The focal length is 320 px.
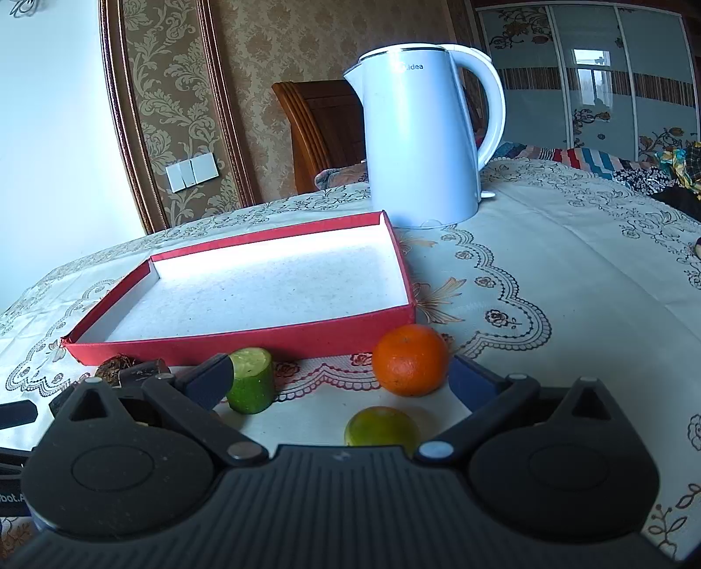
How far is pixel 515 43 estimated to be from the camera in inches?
94.16

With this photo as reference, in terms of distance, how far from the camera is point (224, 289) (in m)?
0.335

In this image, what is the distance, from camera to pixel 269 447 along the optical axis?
0.159 metres

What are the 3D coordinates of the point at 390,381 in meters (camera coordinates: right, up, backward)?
(0.027, -0.056, -0.168)

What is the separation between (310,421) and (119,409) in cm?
12.7

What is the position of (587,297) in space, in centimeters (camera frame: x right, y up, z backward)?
(19.8, -1.7, -20.7)

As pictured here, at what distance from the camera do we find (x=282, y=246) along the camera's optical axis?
377 mm

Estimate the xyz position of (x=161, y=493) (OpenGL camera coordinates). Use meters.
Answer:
(-0.030, -0.036, -0.039)

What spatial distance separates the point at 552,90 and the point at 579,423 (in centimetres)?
368.3

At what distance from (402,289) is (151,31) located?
3.769ft

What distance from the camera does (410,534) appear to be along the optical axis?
3.6cm

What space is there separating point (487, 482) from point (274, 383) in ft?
0.542

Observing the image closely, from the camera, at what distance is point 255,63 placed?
1.067 meters

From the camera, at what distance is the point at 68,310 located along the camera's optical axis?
1.266 feet

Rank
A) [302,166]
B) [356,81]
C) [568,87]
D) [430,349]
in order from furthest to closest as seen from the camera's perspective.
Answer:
[568,87], [302,166], [356,81], [430,349]

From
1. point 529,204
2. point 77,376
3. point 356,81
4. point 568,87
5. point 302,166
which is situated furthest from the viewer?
point 568,87

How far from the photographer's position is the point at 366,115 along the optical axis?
0.391m

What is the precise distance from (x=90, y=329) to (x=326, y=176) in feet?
3.437

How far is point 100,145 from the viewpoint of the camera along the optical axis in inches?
29.43

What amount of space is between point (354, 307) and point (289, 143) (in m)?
1.186

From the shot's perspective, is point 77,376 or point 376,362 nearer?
point 376,362

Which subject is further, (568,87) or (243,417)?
(568,87)

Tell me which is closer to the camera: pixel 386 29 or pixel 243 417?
pixel 243 417
